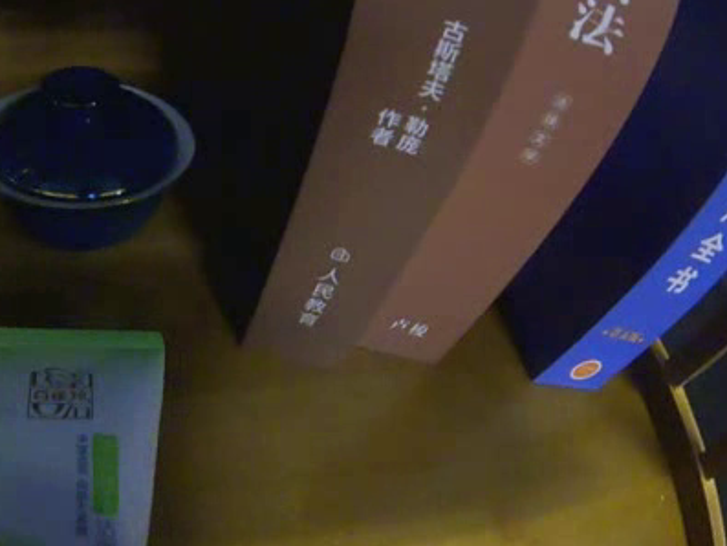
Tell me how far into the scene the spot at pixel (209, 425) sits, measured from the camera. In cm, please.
That's 17.2 cm.
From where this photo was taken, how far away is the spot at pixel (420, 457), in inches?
Roughly 7.6 in.
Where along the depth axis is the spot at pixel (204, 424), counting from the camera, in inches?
Somewhere near 6.8 in.
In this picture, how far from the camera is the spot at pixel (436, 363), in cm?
Around 22.3 cm.
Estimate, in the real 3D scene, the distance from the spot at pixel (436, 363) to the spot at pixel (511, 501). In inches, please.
Straight line: 2.5 in.
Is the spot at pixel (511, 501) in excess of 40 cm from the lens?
No
